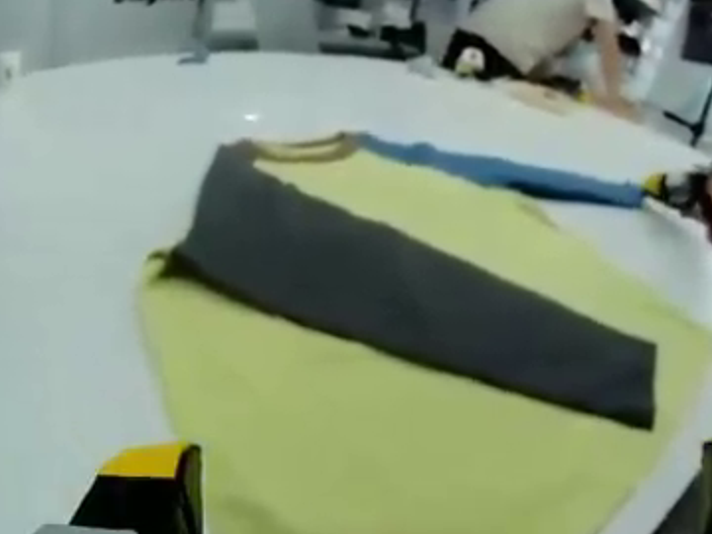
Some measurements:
(1) Is the spot at pixel column 289, row 48 farther from the camera than the spot at pixel column 517, row 489, or is it the other way around?
Solution: The spot at pixel column 289, row 48
(2) Is the spot at pixel column 285, row 521 farther from the camera than the spot at pixel column 177, row 149, or is it the other way around?
Solution: The spot at pixel column 177, row 149
(3) Is the spot at pixel column 404, row 167 farther from the camera than the spot at pixel column 171, row 36, or is it the other way around?
Solution: The spot at pixel column 171, row 36
(4) I'm wondering how far the spot at pixel column 289, row 48 is from the spot at pixel column 177, row 149. Measure in centimeters.
Solution: Approximately 149.7 cm
(5) Guess how far the spot at pixel column 175, row 281 is from the lens. Measure in centimeters.
Solution: Approximately 24.1 cm
(6) Give the 3D distance separating the spot at pixel column 285, row 521 and the spot at pixel column 175, row 281. Measure in centimeters.
Solution: Approximately 15.6 cm
(7) distance the spot at pixel column 517, row 489 and the spot at pixel column 404, row 167
Measure in centimeters.
Solution: Approximately 35.0 cm
